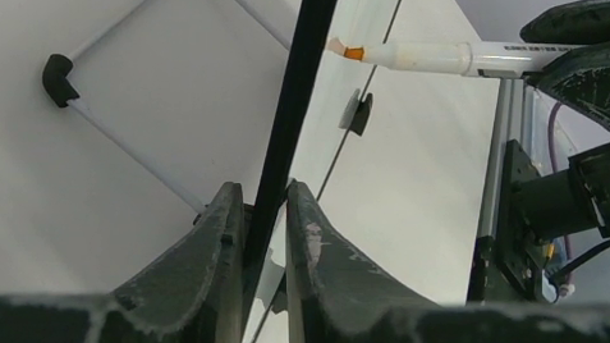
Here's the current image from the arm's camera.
The marker, left or right of the fingertips, and how much?
a) 64 millimetres to the right
b) 64 millimetres to the left
a
What's the z-distance of the marker from the camera?
a) 97 millimetres
b) 148 millimetres
b
